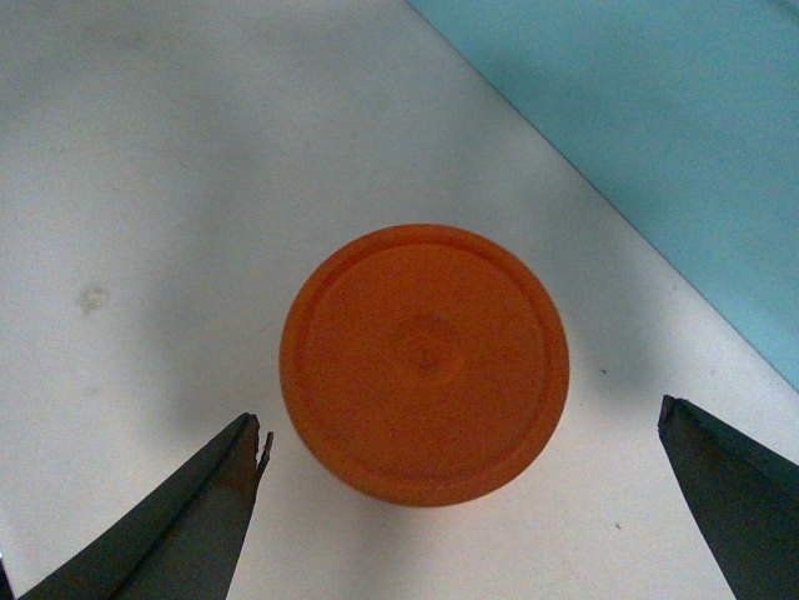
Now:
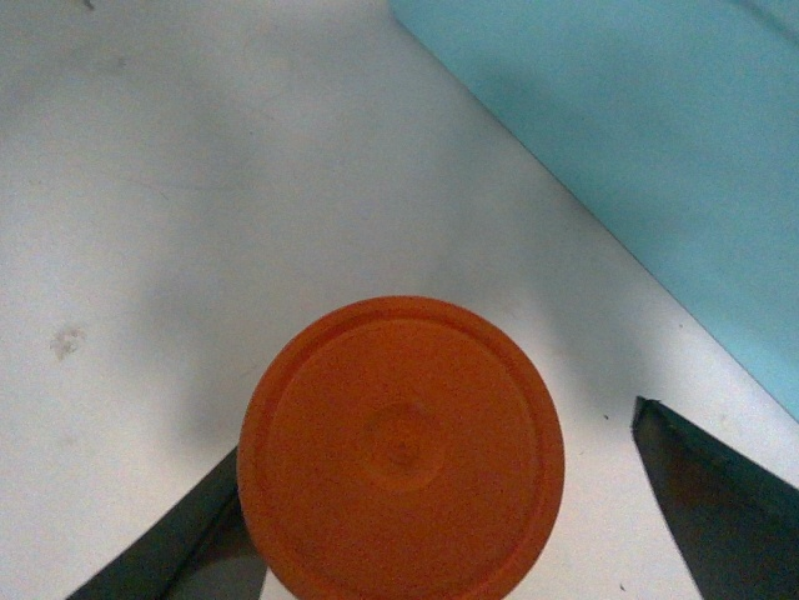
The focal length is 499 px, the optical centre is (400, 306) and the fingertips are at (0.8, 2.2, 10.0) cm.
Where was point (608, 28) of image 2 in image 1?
[607, 24]
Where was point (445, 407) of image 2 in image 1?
[464, 318]
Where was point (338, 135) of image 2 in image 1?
[350, 108]
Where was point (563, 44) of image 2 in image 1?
[565, 37]
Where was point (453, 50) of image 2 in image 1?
[464, 36]
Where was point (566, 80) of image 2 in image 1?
[568, 66]
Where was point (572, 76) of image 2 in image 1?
[573, 63]
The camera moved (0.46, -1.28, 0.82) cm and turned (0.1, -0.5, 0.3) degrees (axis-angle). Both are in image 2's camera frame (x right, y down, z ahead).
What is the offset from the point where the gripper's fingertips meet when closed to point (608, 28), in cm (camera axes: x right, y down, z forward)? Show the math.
Match in image 1: (607, 24)
Lens distortion: small
With the camera's turn undone = (607, 24) rotated by (-0.1, 0.5, -0.3) degrees = (610, 23)
Shift in y = 23 - 28 = -5 px, too small to triangulate
Depth by eye ≈ 12.1 cm
Right of the camera = (x - centre x) * depth / focal length = (608 - 400) * 12.1 / 499 = 5.0 cm
Down from the camera = (y - centre y) * depth / focal length = (28 - 306) * 12.1 / 499 = -6.7 cm
From the fingertips = (right, down, depth) - fingertips = (5.0, -6.7, 12.1) - (0.8, 2.2, 10.0) = (4.2, -8.9, 2.1) cm
Between the fingers? no
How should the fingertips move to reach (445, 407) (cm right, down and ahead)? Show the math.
Match in image 1: (464, 318)
Lens distortion: small
With the camera's turn undone = (464, 318) rotated by (-0.1, 0.5, -0.3) degrees = (468, 319)
Shift in y = 319 - 407 = -88 px
Pixels from centre = 319 - 306 = 13 px
Depth = (focal length * move down - pixels from centre * move ahead) / shift = (499 * (-1.28) - 13 * 0.82) / (-88) = (-638.72 - 10.66) / (-88) = -649.38 / (-88) = 7.4 cm
Right of the camera = (x - centre x) * depth / focal length = (445 - 400) * 7.4 / 499 = 0.7 cm
Down from the camera = (y - centre y) * depth / focal length = (407 - 306) * 7.4 / 499 = 1.5 cm
From the fingertips = (right, down, depth) - fingertips = (0.7, 1.5, 7.4) - (0.8, 2.2, 10.0) = (-0.1, -0.7, -2.6) cm
Between the fingers? no
